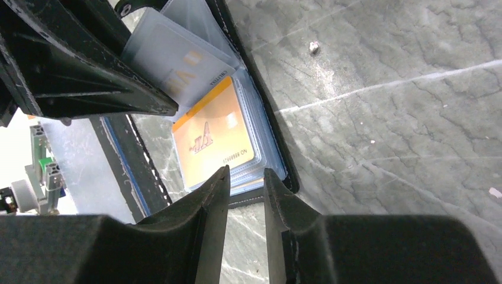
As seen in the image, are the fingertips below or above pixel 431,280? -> In the image, the fingertips are above pixel 431,280.
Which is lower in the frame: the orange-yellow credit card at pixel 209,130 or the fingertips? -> In the frame, the fingertips appear lower than the orange-yellow credit card at pixel 209,130.
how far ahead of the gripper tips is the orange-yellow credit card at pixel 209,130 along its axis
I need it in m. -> 0.037m ahead.
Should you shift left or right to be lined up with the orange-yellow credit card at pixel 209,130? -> Going by the photo, left.
